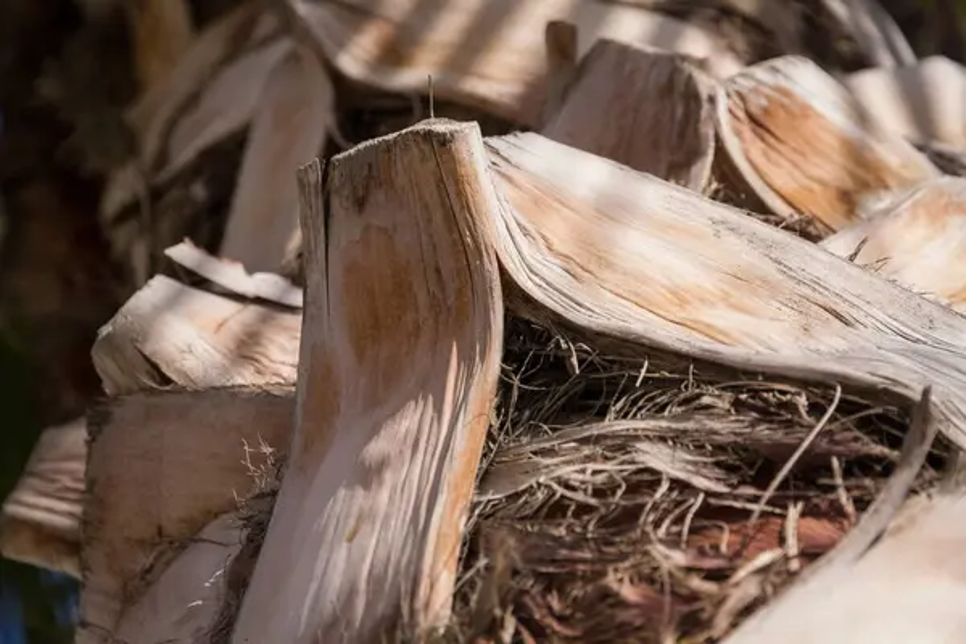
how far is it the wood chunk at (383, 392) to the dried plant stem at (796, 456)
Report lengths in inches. 6.5 in.
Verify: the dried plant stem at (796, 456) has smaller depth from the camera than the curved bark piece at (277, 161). Yes.
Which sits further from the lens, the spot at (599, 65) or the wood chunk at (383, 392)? The spot at (599, 65).
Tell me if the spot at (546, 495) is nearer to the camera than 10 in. No.
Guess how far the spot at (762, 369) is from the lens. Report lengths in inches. 31.2 in.
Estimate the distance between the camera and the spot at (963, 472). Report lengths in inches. 29.7 in.
